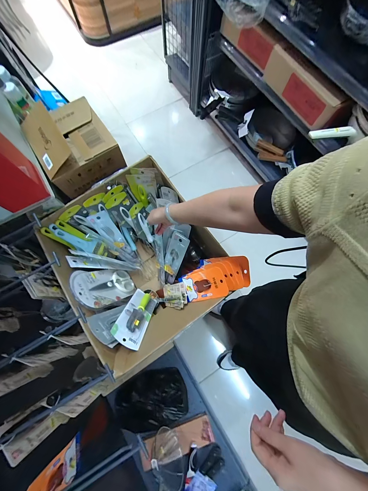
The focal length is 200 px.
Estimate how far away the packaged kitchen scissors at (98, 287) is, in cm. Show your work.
Opposite edges: (70, 290), (136, 288)
Physical size across the view ≈ 21.7 cm
Size in the image = sqrt((136 - 70)^2 + (290 - 288)^2) = 66 px
Depth = focal length * physical size / size in the image = 200 * 21.7 / 66 = 65.8 cm
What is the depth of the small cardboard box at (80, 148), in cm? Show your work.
Opposite edges: (37, 102), (91, 187)
Physical size across the view ≈ 30.6 cm
Size in the image = sqrt((91 - 37)^2 + (187 - 102)^2) = 101 px
Depth = focal length * physical size / size in the image = 200 * 30.6 / 101 = 60.6 cm
